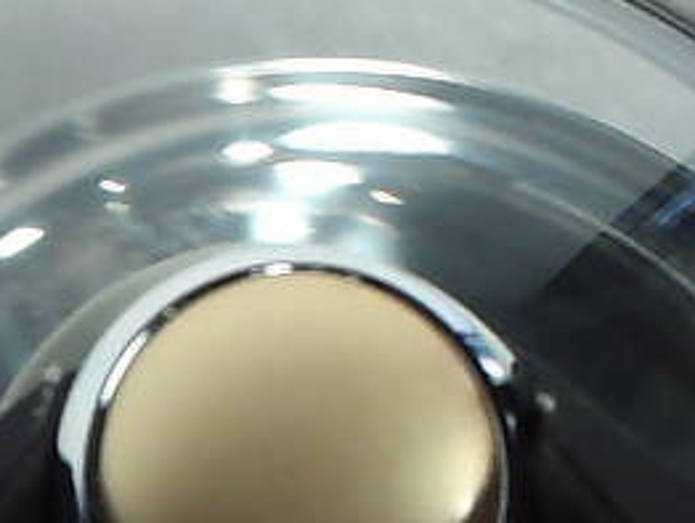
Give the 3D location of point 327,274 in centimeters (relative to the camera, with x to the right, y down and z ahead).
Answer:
(-0.2, 0.1, 11.0)

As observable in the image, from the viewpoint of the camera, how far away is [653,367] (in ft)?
0.565

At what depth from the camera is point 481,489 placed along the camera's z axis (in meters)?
0.105

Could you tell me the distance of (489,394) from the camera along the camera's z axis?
11.1 centimetres

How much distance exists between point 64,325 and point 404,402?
46 mm

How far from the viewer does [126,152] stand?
17.2 cm

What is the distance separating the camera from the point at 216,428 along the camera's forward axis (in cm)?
10.4

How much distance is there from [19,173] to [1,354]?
2.6 cm

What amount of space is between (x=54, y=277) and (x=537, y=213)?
0.226ft

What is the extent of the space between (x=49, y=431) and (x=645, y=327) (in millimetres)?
91

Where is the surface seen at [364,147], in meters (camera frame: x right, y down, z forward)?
(0.003, -0.017, 0.175)

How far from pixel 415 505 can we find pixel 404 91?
0.287ft

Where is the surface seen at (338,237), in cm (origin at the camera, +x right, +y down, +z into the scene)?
(-0.1, -0.3, 17.1)

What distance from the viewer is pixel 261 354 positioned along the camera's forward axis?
0.106 metres

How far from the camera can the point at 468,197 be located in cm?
17.4

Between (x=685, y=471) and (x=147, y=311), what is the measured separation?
0.091 metres

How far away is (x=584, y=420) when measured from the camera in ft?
0.383

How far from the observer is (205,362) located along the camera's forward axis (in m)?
0.106
